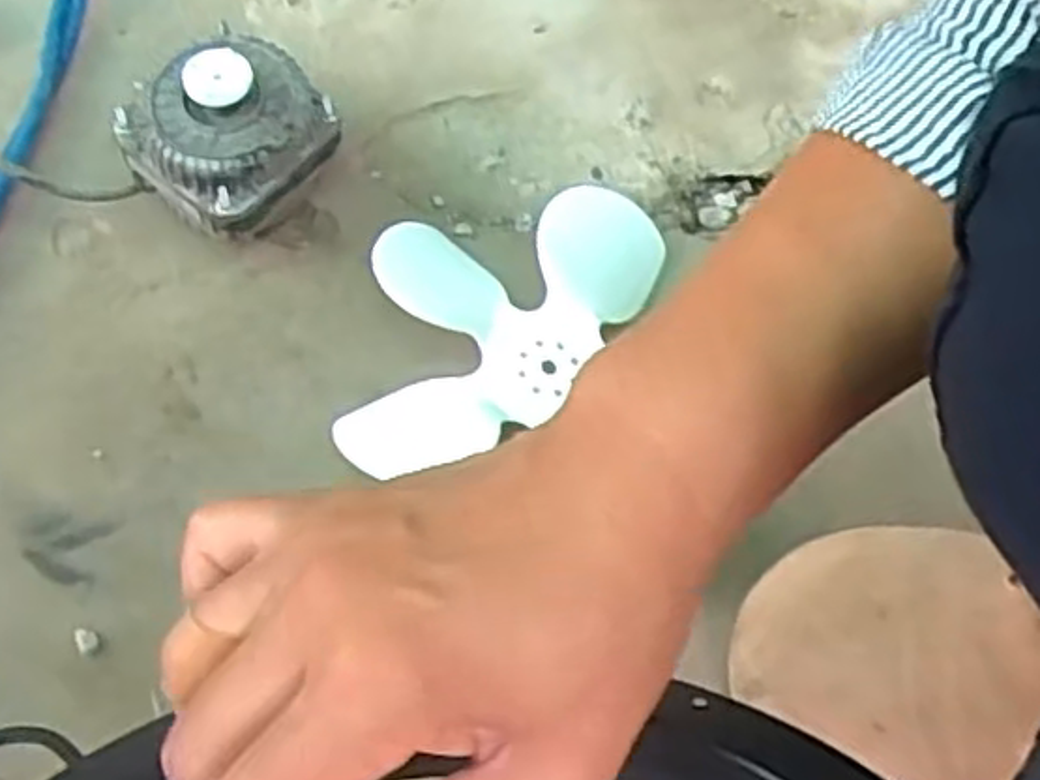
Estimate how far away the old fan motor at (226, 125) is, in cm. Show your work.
Endpoints: (160, 198), (302, 69)
Real size ≈ 9.0 cm
Apparent size = √((302 - 160)² + (198 - 69)²) = 192 px
Focal length ≈ 1170 px
Depth = focal length · real size / apparent size = 1170 · 9.0 / 192 = 54.8 cm
